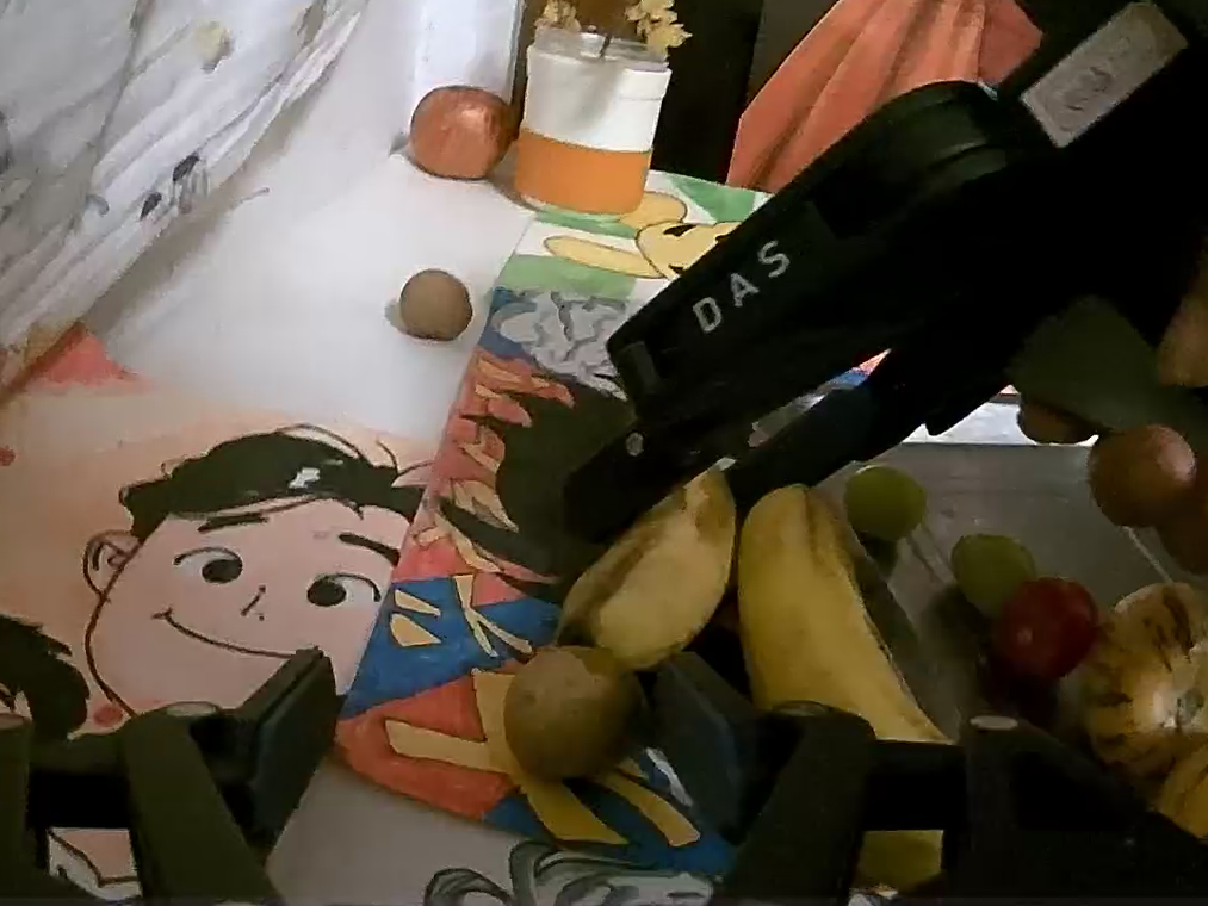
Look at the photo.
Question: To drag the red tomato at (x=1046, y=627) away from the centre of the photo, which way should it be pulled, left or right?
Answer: Right.

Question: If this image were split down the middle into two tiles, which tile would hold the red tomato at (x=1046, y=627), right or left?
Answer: Right.

